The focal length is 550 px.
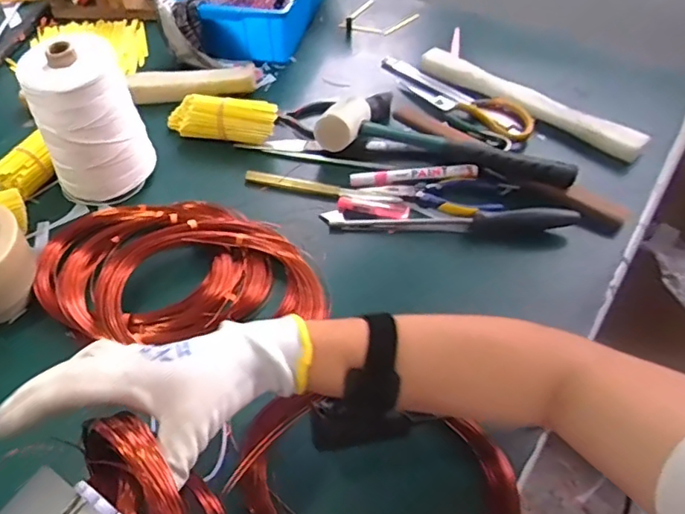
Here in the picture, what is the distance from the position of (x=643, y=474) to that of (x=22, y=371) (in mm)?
508

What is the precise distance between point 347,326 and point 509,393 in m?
0.112

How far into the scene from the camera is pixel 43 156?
2.084ft

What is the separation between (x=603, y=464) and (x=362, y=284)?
1.050 feet

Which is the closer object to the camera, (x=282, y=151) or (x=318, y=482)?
(x=318, y=482)

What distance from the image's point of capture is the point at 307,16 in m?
0.853

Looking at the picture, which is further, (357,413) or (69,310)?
(69,310)

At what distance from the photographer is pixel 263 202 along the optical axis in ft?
2.113

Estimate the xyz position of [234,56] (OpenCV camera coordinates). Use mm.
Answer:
(-164, -300, 820)

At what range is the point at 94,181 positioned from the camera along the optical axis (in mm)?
617

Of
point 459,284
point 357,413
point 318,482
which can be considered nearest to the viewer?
point 357,413

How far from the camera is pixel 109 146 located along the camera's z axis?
59.3cm

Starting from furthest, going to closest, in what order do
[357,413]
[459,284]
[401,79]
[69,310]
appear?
1. [401,79]
2. [459,284]
3. [69,310]
4. [357,413]

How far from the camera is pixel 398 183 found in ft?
2.148

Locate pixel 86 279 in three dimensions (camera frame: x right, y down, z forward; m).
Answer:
(-0.246, 0.022, 0.503)

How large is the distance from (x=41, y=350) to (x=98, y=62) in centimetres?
30.6

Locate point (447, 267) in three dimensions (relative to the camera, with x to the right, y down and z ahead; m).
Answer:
(0.114, 0.012, 0.633)

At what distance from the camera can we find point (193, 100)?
69.5cm

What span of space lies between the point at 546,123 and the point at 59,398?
0.652 metres

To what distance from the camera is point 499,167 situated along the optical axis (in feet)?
2.124

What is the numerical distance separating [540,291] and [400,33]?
0.475 m

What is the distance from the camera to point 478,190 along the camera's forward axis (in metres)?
0.662

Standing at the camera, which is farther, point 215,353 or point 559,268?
point 559,268
